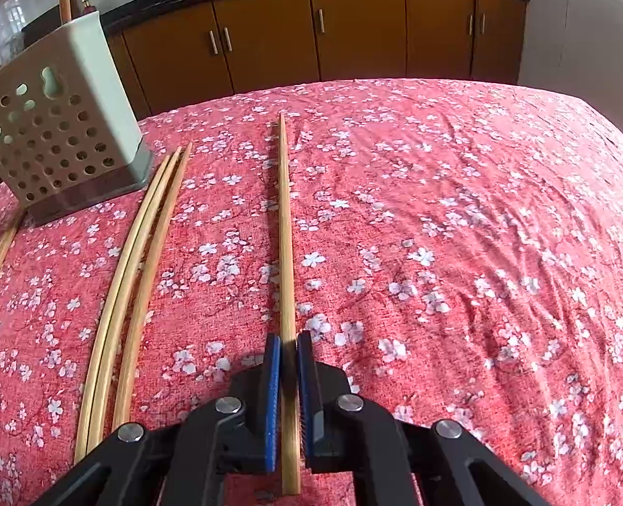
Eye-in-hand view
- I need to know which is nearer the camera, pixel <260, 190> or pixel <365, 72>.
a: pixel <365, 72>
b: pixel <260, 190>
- b
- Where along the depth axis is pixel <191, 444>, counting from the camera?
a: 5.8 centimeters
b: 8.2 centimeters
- a
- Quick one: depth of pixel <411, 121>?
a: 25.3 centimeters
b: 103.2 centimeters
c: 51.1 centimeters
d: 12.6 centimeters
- a
